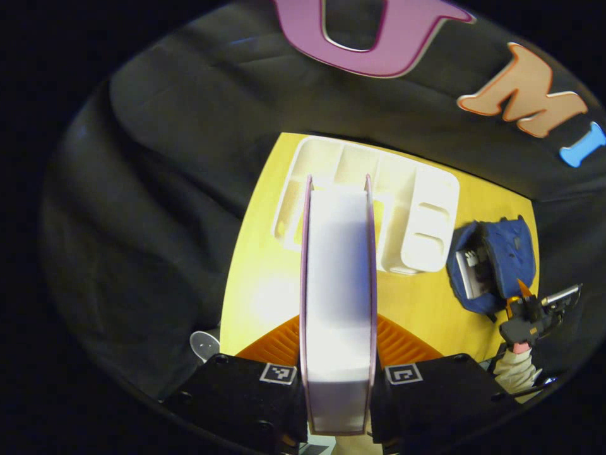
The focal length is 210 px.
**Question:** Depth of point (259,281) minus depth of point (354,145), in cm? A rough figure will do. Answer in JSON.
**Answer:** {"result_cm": 12}

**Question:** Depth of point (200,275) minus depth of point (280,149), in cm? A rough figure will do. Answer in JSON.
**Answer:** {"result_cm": 21}

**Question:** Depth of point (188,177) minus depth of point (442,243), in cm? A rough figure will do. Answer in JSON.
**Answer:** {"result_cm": 24}

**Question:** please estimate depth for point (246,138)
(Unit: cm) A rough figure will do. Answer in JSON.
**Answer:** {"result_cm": 53}

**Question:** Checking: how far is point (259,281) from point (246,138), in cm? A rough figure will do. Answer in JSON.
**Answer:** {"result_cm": 45}

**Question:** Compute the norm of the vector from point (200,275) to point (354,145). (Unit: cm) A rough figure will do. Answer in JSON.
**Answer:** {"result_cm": 80}

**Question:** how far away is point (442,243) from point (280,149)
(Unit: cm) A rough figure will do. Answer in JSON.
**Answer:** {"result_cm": 51}

